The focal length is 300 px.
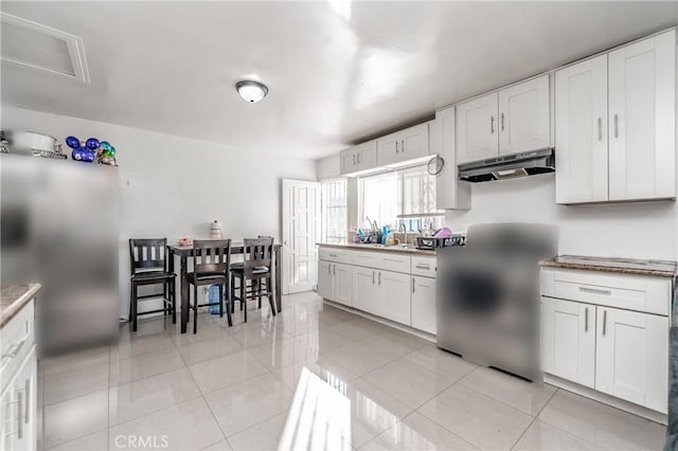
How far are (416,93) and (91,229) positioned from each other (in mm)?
3278

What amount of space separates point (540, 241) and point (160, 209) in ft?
14.4

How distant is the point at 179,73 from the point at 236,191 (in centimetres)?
232

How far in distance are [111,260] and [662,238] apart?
4507 millimetres

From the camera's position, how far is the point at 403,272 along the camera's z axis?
321 centimetres

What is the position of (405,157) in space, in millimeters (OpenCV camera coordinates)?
(793, -819, 3584)

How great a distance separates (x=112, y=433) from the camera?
1697 mm

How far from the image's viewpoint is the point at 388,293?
3369 millimetres

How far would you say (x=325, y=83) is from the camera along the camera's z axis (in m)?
2.63

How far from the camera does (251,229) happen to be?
4785 millimetres

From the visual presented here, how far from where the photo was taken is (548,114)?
2428 mm

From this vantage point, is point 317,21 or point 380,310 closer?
point 317,21

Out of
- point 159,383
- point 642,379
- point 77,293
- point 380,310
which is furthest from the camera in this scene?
point 380,310

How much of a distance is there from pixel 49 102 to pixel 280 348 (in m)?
3.36

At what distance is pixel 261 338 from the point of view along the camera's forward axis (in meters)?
3.10

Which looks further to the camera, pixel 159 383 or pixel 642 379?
pixel 159 383

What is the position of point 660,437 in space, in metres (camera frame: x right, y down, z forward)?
(1.78, 1.18, 1.66)

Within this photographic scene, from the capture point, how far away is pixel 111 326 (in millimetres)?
2875

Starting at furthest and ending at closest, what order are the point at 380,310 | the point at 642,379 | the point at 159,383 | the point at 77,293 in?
the point at 380,310
the point at 77,293
the point at 159,383
the point at 642,379

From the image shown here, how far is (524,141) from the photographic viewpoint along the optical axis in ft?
8.36

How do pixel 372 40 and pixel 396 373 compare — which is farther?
pixel 396 373

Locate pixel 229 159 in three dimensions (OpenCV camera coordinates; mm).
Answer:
(-1678, -1013, 4578)

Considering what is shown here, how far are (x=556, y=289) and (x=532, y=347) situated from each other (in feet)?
1.58
